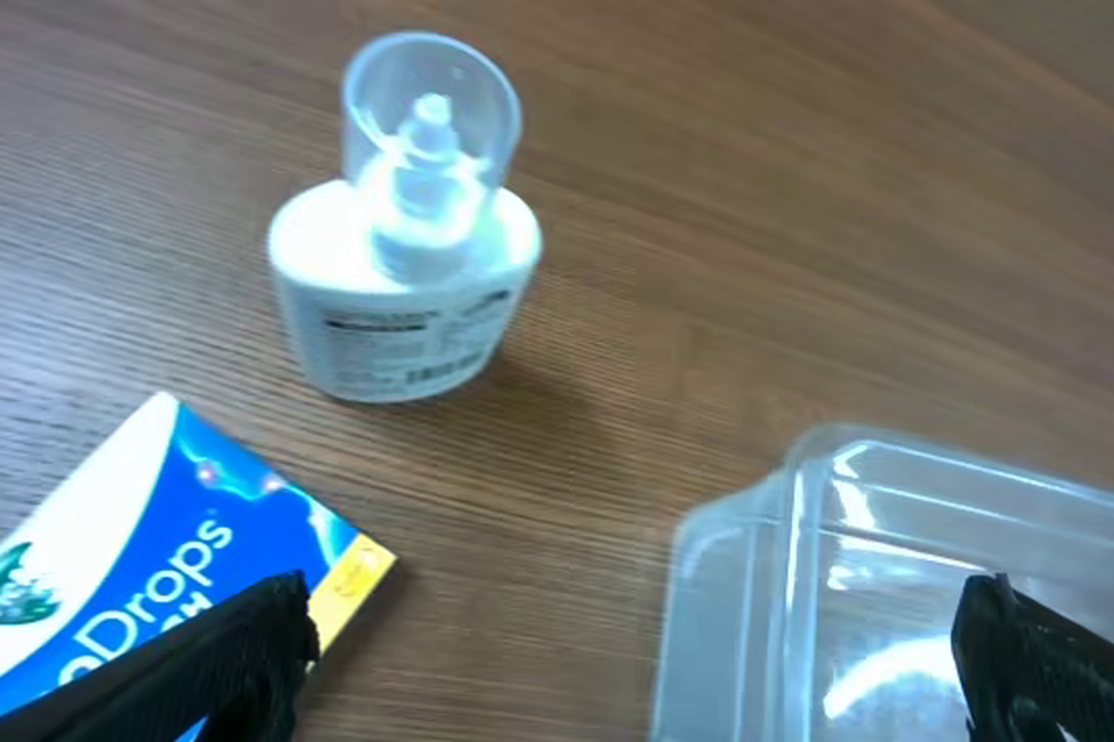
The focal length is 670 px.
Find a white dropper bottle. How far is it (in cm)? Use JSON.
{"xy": [403, 244], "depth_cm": 13.7}
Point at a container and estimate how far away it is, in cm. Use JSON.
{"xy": [784, 557], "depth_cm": 16.2}
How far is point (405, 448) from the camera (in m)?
0.228
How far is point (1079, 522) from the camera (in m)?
0.216
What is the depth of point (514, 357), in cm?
25.3
